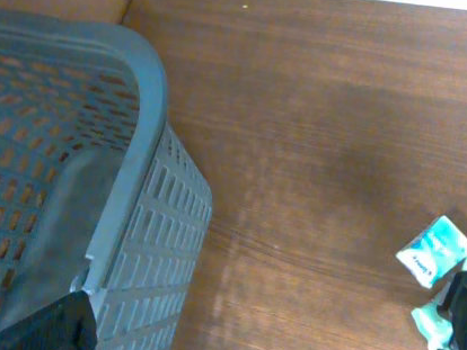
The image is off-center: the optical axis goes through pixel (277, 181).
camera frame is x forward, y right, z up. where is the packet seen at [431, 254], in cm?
(41.8, 17.8, -8.5)

